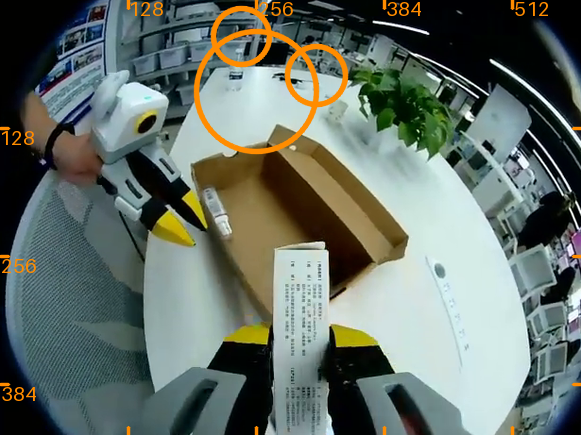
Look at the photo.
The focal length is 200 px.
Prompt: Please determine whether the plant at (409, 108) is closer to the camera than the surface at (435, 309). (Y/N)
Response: N

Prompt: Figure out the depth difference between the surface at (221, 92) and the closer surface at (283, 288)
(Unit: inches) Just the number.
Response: 25.7

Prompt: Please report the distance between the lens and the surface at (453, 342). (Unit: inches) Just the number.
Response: 10.0

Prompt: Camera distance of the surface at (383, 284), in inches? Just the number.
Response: 12.6

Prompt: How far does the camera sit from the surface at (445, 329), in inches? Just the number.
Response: 10.7

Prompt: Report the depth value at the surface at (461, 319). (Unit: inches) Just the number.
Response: 11.4

